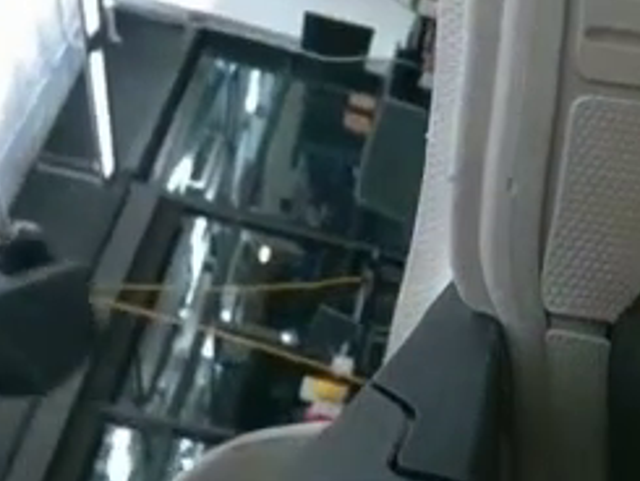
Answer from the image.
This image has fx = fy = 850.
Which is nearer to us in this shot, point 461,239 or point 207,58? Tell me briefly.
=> Between point 461,239 and point 207,58, the one more in the foreground is point 461,239.
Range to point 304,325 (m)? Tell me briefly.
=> Measured from the camera, point 304,325 is 4.42 m away.
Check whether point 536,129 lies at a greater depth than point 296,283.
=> No
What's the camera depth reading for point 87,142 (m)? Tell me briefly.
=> The z-distance from the camera to point 87,142 is 4.50 m.
